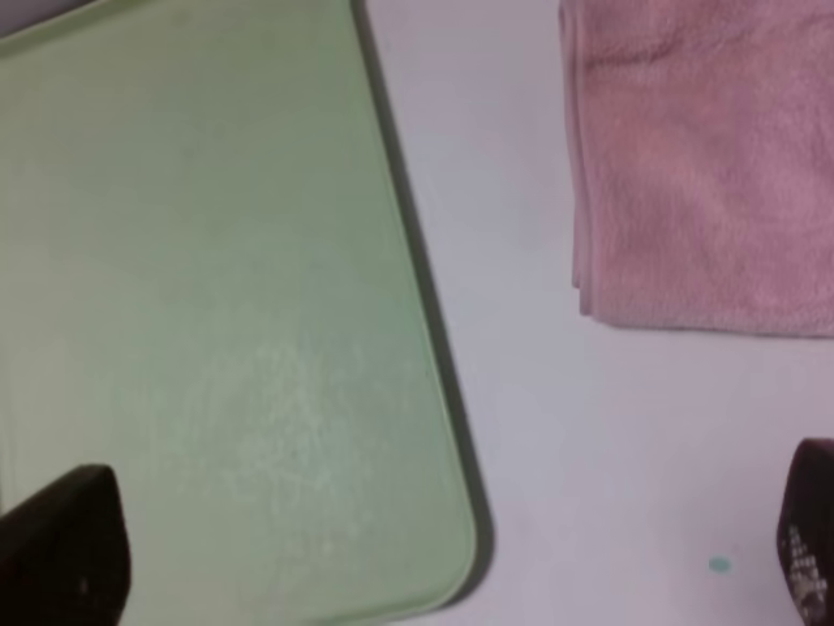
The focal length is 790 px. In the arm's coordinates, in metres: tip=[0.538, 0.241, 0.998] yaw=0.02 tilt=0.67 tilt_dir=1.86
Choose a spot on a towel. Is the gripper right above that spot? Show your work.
Towel: pixel (699, 107)
Going straight down, the gripper lands at: (544, 511)
Error right in the picture ≈ 0.079 m
Error up in the picture ≈ 0.174 m
Picture right, in the arm's axes = (cos(yaw), sin(yaw)) = (cos(0.02), sin(0.02)) = (1.000, 0.020)
Picture up, in the arm's axes = (-sin(yaw), cos(yaw)) = (-0.020, 1.000)
Move = error right · picture right + error up · picture up = 0.079 · (1.000, 0.020) + 0.174 · (-0.020, 1.000) = (0.076, 0.176) m
New position = tip + move = (0.538, 0.241) + (0.076, 0.176) = (0.614, 0.417) m
Length of the move = √(0.076² + 0.176²) = 0.192 m
Lined up (within 0.02 m)? 0.192 ≥ 0.02, so no
